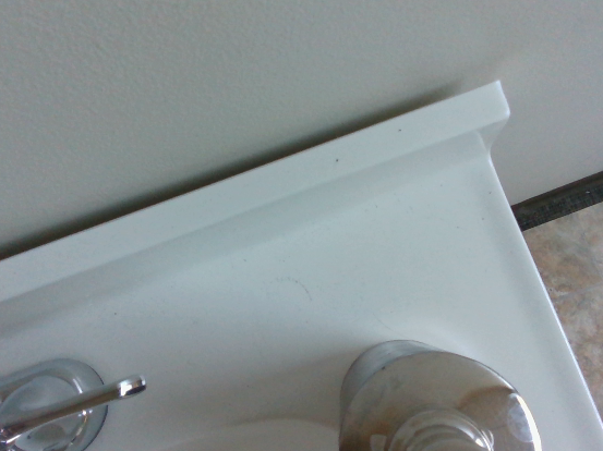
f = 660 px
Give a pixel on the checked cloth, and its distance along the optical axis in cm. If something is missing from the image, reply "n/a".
n/a
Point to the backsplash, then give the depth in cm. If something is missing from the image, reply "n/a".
<249, 183>, 33 cm
